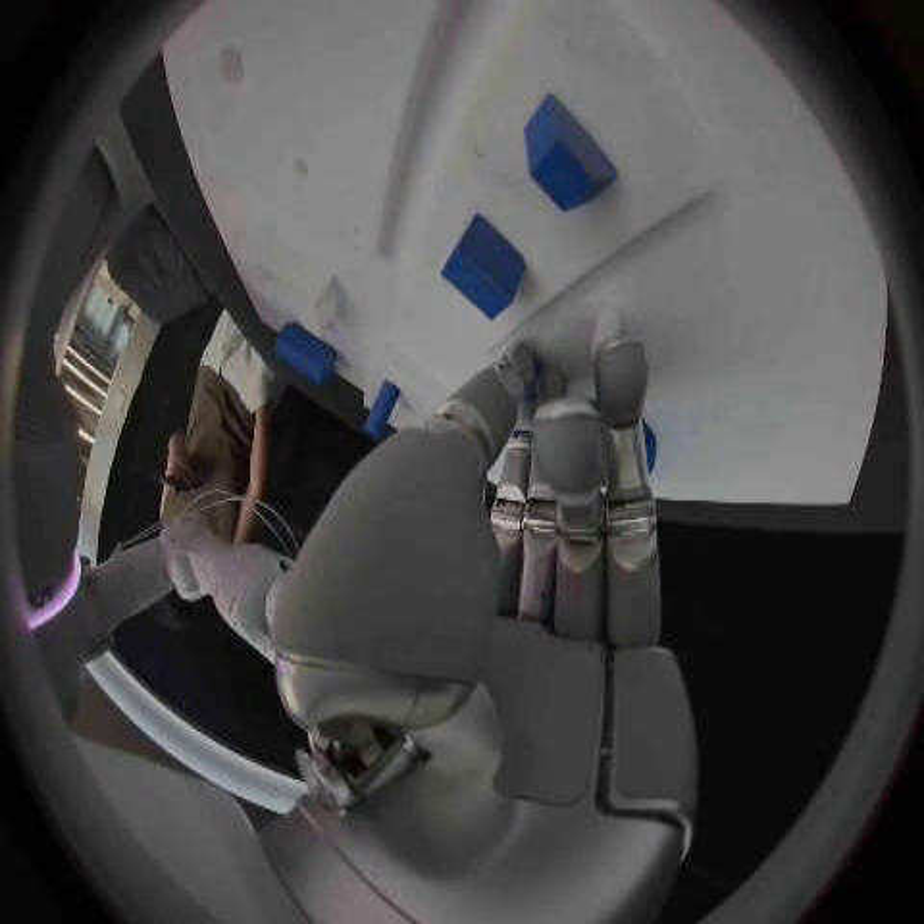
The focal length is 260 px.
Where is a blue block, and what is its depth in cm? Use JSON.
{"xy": [486, 268], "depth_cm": 6.4}
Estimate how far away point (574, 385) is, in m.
0.12
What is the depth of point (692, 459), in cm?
11.3
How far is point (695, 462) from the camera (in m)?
0.11
